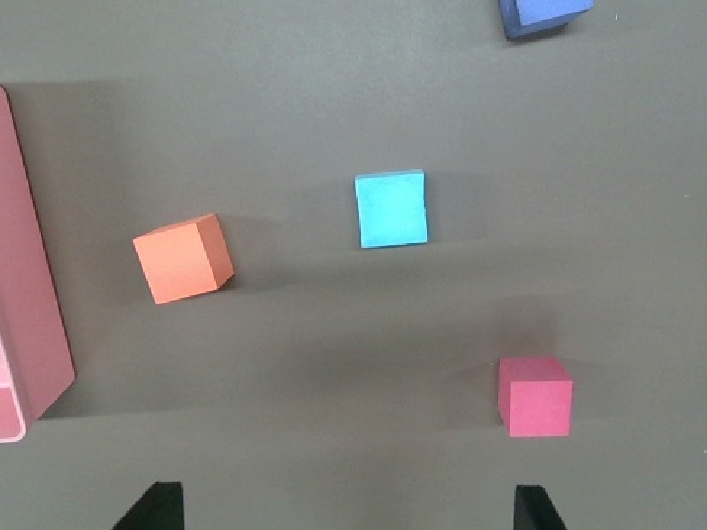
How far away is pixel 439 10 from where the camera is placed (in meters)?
0.502

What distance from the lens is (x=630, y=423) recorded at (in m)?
0.582

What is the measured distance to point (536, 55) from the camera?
505mm

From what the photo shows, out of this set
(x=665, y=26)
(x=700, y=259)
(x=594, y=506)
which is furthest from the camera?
(x=594, y=506)

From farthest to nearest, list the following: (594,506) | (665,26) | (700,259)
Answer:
(594,506), (700,259), (665,26)

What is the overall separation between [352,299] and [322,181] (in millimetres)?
120

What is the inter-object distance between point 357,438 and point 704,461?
1.267ft

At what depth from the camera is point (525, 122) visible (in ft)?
1.702

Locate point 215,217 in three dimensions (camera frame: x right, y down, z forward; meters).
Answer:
(-0.132, -0.045, 0.549)

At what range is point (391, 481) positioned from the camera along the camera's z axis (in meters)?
0.611

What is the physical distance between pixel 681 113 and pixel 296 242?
384mm

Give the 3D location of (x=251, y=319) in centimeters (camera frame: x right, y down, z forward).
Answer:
(-10.3, 5.6, 57.6)

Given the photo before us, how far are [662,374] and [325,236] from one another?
381 mm

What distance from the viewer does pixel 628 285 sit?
549 mm

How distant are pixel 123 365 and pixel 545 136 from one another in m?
0.482

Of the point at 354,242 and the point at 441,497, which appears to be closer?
the point at 354,242

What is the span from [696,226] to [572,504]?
33.0 cm

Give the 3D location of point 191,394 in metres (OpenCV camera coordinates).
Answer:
(-0.170, 0.137, 0.599)

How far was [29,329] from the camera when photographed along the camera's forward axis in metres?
0.528

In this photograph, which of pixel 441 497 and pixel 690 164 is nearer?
pixel 690 164

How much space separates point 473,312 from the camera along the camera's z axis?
0.563 m

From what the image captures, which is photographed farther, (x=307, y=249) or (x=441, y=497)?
(x=441, y=497)

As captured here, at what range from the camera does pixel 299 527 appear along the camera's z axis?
63.0 centimetres
